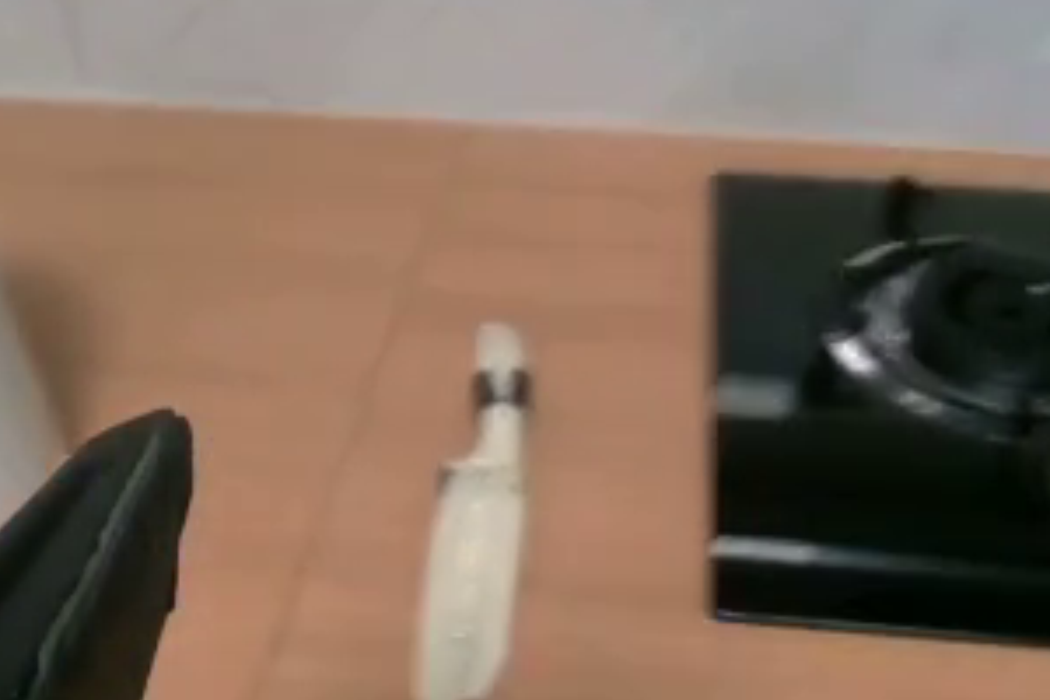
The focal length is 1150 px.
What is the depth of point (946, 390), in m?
0.672
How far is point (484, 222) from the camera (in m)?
0.806
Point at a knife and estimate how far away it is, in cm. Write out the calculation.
Location: (467, 607)
Edges: (434, 521), (518, 531)
Apparent size = sqrt((518 - 434)^2 + (531 - 521)^2) = 85 px
Physical size ≈ 4.2 cm
Distance = focal length * physical size / apparent size = 1150 * 4.2 / 85 = 56.8 cm
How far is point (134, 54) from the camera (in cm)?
94.4
